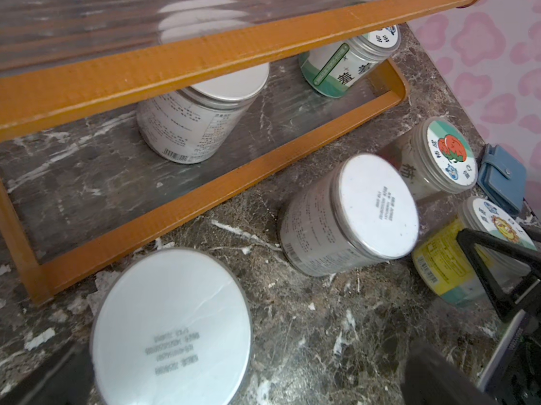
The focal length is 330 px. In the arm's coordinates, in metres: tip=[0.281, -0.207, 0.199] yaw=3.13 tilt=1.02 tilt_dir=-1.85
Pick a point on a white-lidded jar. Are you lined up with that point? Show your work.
White-lidded jar: pixel (348, 226)
Going straight down, the gripper lands at: (177, 359)
Error right in the picture ~ 0.123 m
Error up in the picture ~ 0.084 m
Picture right, in the arm's axes = (cos(yaw), sin(yaw)) = (cos(3.13), sin(3.13)) = (-1.000, 0.012)
Picture up, in the arm's axes = (-sin(yaw), cos(yaw)) = (-0.012, -1.000)
Move = error right * picture right + error up * picture up = 0.123 * (-1.000, 0.012) + 0.084 * (-0.012, -1.000) = (-0.124, -0.083) m
New position = tip + move = (0.281, -0.207) + (-0.124, -0.083) = (0.157, -0.290) m
Distance to move = sqrt((-0.124)**2 + (-0.083)**2) = 0.149 m
Lined up (within 0.02 m)? 0.149 >= 0.02, so no
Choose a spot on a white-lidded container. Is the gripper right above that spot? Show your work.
White-lidded container: pixel (173, 327)
Going straight down, the gripper lands at: (177, 359)
Error right in the picture ~ -0.004 m
Error up in the picture ~ 0.014 m
Picture right, in the arm's axes = (cos(yaw), sin(yaw)) = (cos(3.13), sin(3.13)) = (-1.000, 0.012)
Picture up, in the arm's axes = (-sin(yaw), cos(yaw)) = (-0.012, -1.000)
Move = error right * picture right + error up * picture up = -0.004 * (-1.000, 0.012) + 0.014 * (-0.012, -1.000) = (0.004, -0.014) m
New position = tip + move = (0.281, -0.207) + (0.004, -0.014) = (0.285, -0.221) m
Distance to move = sqrt(0.004**2 + (-0.014)**2) = 0.015 m
Lined up (within 0.02 m)? 0.015 < 0.02, so yes
